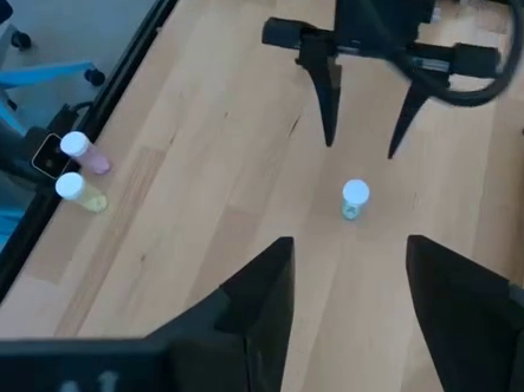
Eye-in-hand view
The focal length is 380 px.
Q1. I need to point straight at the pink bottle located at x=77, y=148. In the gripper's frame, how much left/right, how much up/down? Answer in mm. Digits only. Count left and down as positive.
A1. [267, 50]

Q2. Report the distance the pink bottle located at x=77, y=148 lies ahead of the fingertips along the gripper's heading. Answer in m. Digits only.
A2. 0.29

